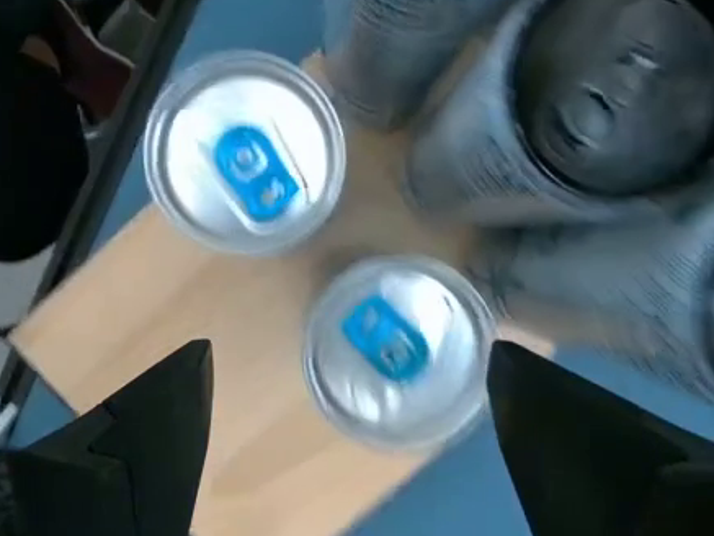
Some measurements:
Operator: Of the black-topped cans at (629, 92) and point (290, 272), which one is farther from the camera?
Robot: point (290, 272)
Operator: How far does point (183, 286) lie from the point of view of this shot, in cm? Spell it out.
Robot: twenty-seven centimetres
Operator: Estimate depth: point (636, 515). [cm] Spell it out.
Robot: seven centimetres
